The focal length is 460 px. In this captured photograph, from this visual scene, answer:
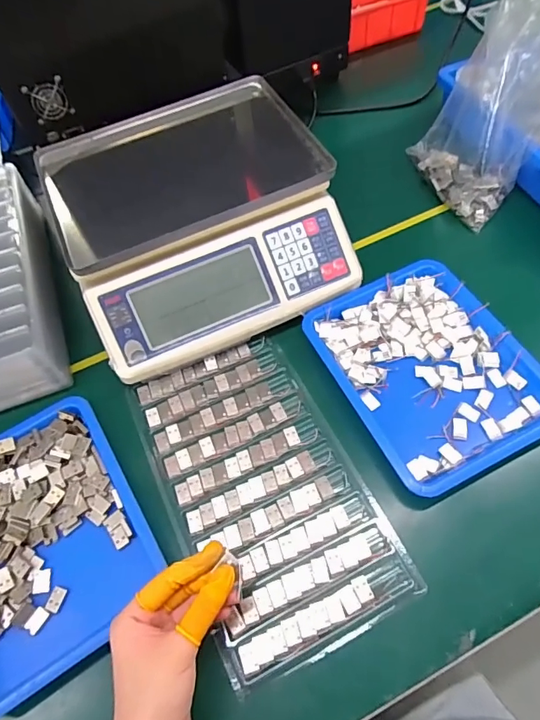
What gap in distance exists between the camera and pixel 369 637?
358 mm

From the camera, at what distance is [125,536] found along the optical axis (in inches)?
15.94

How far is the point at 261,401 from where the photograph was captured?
46.0 centimetres

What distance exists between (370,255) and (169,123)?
30.6 centimetres

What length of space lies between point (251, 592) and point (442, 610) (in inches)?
5.98

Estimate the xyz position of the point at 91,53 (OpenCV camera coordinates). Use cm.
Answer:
(-25.9, -44.4, 67.1)

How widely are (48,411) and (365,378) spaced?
1.032 ft

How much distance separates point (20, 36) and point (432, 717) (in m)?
0.880

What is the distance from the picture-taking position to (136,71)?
0.750m

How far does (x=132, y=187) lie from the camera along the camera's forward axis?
2.484 feet

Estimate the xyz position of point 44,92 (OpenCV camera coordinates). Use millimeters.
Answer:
(-272, -322, 558)

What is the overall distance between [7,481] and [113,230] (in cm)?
45.5

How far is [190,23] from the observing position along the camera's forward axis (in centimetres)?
79.3

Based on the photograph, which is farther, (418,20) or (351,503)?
(418,20)

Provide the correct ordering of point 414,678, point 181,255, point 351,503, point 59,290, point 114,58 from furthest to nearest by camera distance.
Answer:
1. point 114,58
2. point 59,290
3. point 181,255
4. point 351,503
5. point 414,678

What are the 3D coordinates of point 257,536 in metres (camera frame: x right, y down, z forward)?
(-0.011, 0.151, 0.397)

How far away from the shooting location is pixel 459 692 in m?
0.477

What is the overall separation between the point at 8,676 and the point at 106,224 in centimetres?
59.8

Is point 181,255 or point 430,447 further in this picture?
point 181,255

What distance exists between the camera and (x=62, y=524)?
0.412 m

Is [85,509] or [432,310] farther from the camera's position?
[432,310]

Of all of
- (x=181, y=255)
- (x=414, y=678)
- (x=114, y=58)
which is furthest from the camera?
(x=114, y=58)

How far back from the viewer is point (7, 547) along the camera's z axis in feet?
1.319
